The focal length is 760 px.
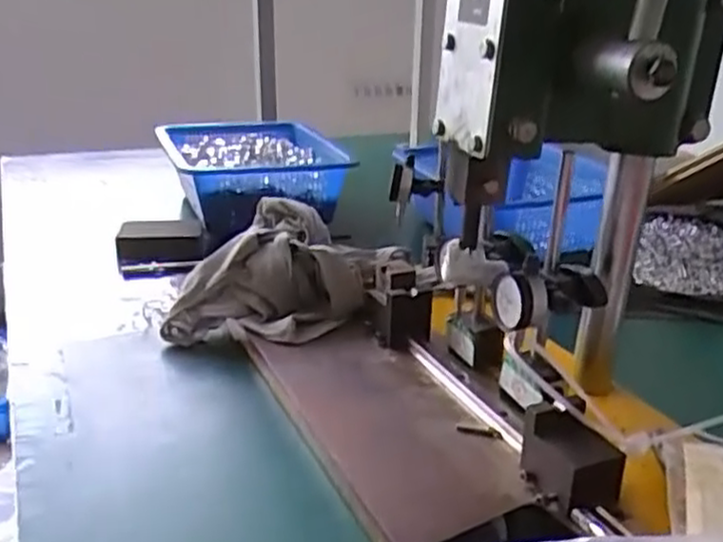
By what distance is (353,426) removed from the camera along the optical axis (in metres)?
0.554

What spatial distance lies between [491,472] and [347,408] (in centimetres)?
12.3

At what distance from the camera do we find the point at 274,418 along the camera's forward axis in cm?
58.7

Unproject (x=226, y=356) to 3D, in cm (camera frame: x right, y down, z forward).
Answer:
(-12.5, 7.9, 71.7)

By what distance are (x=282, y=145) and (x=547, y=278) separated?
706mm

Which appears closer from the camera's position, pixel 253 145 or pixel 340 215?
pixel 340 215

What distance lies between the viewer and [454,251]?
0.524m

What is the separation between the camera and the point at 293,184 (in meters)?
0.997

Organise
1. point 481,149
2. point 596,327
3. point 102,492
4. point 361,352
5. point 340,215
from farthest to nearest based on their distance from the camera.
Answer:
point 340,215 → point 361,352 → point 596,327 → point 102,492 → point 481,149

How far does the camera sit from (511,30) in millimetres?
431

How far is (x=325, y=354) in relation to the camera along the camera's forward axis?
65.5cm

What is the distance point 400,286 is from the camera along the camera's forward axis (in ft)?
2.187

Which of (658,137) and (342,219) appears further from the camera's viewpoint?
(342,219)

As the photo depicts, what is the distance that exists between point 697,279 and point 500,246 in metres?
0.362

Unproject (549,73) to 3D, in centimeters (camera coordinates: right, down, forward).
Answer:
(11.1, -11.7, 44.8)

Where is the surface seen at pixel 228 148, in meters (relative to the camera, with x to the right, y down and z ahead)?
(-0.198, -0.183, 1.156)

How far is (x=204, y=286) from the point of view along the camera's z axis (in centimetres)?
73.1

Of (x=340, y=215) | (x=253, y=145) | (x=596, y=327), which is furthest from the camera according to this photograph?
(x=253, y=145)

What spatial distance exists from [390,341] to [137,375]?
0.721ft

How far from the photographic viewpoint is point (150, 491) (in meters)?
0.524

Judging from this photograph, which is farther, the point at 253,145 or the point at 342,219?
the point at 253,145

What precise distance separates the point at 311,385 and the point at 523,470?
0.195m

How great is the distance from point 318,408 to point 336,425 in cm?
2.9
